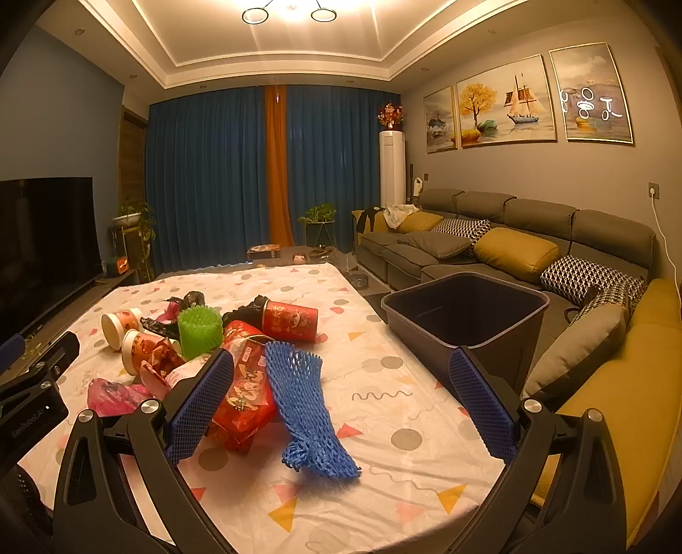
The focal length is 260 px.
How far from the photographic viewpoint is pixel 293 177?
10.486ft

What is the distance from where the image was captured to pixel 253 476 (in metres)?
0.187

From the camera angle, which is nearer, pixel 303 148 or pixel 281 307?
pixel 281 307

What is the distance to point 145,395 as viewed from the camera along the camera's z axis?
0.226 meters

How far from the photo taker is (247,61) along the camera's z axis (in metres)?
2.203

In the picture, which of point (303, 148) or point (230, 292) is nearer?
point (230, 292)

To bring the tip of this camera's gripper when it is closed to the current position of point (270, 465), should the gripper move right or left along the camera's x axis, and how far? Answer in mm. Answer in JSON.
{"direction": "left", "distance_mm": 69}

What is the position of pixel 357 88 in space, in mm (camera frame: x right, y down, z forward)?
(253, -2690, 3008)

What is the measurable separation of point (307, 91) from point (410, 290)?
139.95 inches

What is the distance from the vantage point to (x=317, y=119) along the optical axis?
3.043 metres

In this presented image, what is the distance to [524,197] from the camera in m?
1.679

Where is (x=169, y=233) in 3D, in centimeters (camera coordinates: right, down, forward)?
(-224.9, -59.9, 293.9)

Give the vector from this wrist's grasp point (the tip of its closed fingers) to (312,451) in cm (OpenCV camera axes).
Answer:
(-2.5, 11.5, 6.6)

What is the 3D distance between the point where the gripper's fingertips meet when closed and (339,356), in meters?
0.271

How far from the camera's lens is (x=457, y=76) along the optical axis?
2.009 meters

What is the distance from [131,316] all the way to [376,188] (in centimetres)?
351.1

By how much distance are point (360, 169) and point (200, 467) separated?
3639 mm

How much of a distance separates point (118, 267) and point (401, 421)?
7.800 ft

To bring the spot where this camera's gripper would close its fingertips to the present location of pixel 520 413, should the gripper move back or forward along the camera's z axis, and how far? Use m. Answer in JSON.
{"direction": "back", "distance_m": 0.067}

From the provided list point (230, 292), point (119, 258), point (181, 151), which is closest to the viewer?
point (230, 292)

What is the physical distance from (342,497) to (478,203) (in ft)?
7.762

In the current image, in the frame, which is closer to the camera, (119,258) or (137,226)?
(119,258)

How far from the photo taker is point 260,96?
2.759 meters

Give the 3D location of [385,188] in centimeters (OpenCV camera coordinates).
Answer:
(60.8, -120.9, 334.0)

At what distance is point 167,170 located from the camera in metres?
2.703

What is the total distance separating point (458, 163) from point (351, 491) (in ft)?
9.631

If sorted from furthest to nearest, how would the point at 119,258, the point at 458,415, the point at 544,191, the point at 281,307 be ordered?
the point at 119,258, the point at 544,191, the point at 281,307, the point at 458,415
